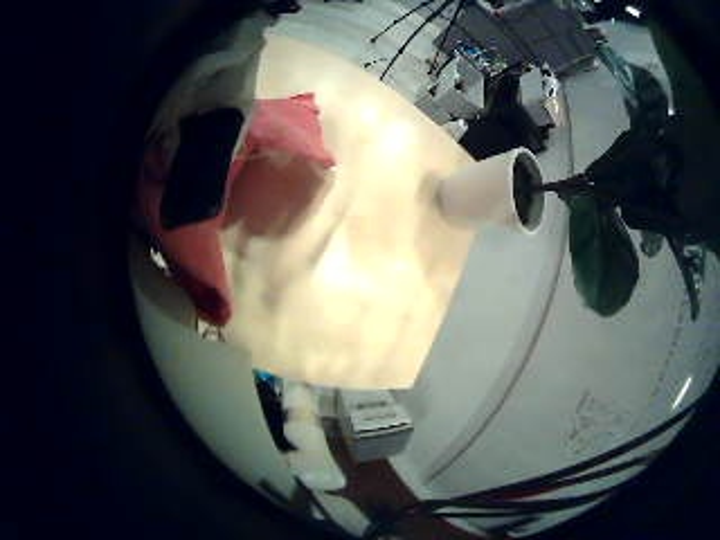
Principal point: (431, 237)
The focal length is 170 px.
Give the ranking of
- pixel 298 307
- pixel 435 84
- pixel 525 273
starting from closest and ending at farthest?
pixel 298 307 → pixel 525 273 → pixel 435 84

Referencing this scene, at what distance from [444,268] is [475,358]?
0.642m

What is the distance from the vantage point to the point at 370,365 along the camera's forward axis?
36.5 cm

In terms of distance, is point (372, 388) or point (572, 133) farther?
point (572, 133)

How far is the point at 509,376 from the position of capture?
0.597 meters

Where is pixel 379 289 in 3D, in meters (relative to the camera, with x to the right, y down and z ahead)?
(-0.122, 0.119, 0.373)

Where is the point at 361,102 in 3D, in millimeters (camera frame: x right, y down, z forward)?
(-163, -313, 305)

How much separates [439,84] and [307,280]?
4.749 ft

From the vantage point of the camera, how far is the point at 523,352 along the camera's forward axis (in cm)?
61.4

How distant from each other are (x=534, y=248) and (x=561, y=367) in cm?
56.9

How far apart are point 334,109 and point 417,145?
0.217 metres

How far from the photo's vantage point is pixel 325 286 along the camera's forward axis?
0.306m

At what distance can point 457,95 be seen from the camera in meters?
0.894

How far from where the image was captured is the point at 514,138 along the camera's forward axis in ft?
3.251

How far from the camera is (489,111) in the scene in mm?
915

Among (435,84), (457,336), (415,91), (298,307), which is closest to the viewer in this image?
(298,307)

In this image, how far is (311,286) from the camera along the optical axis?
0.953 feet

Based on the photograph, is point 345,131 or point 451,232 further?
point 451,232

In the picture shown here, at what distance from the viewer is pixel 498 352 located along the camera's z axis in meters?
0.691

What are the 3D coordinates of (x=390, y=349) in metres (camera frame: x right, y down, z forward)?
(-0.112, 0.303, 0.397)

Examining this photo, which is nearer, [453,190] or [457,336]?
[453,190]

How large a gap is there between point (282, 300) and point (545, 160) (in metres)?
1.400

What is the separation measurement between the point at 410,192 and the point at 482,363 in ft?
2.856
